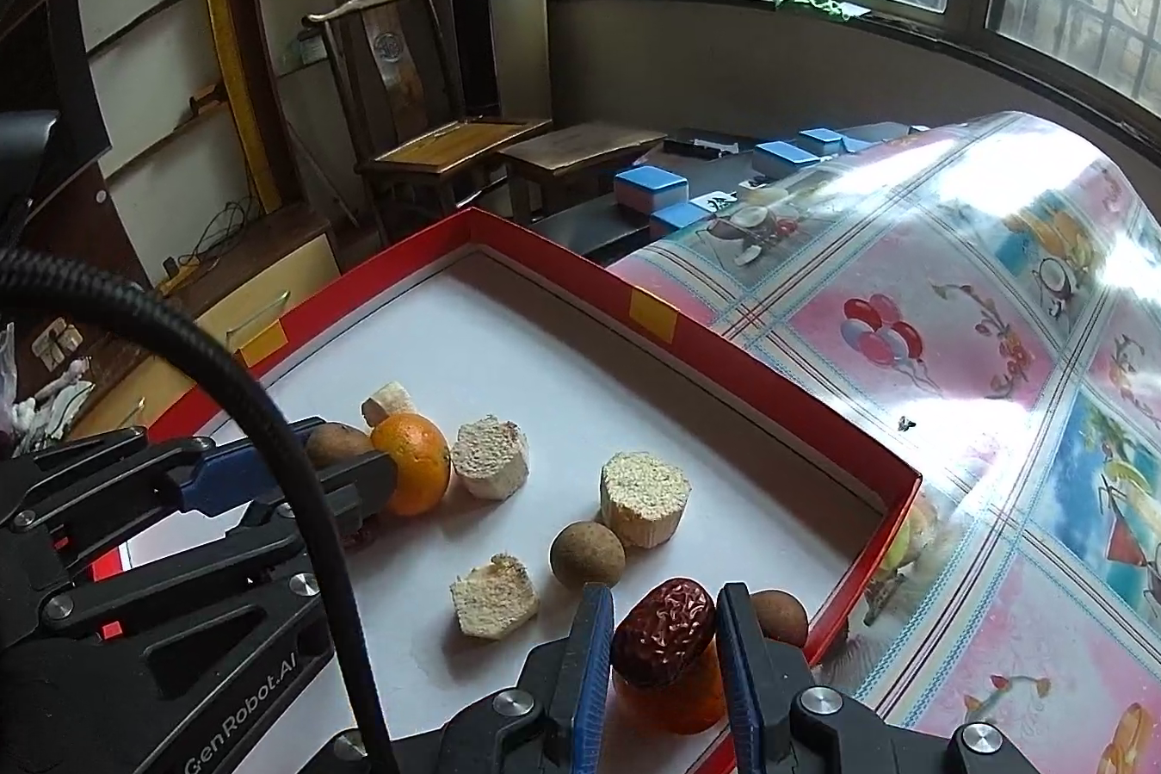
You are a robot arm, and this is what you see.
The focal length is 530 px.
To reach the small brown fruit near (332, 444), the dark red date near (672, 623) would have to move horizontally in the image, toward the left.
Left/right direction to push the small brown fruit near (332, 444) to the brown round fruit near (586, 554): right.
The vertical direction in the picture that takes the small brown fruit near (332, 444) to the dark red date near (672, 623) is down.
